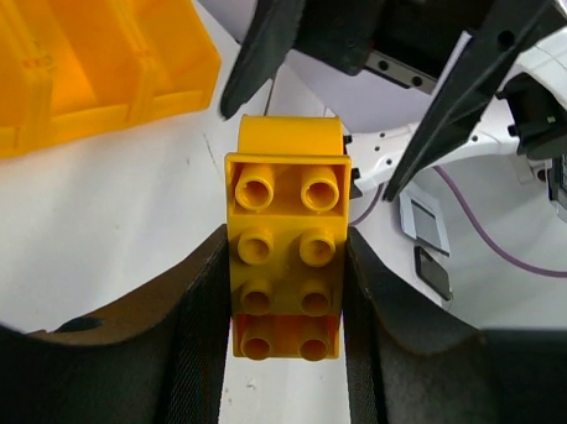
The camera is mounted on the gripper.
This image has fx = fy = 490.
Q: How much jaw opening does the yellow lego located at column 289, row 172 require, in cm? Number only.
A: 3.1
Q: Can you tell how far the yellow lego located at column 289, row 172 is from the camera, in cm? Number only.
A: 12.5
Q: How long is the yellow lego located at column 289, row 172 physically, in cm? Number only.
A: 6.9
